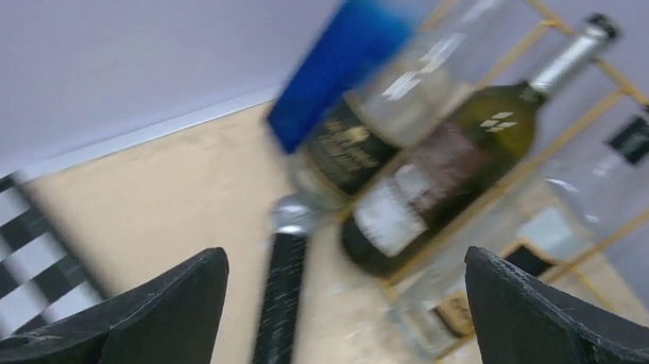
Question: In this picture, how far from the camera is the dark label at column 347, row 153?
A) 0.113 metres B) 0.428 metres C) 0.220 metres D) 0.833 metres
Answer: B

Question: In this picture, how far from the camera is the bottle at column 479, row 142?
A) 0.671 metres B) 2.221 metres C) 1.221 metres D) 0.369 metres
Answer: D

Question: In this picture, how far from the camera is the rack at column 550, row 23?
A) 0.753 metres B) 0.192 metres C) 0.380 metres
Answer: C

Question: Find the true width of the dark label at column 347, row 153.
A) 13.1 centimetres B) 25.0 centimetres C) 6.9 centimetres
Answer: C

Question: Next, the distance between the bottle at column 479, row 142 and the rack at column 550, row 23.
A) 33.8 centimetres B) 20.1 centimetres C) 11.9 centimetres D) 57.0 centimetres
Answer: C

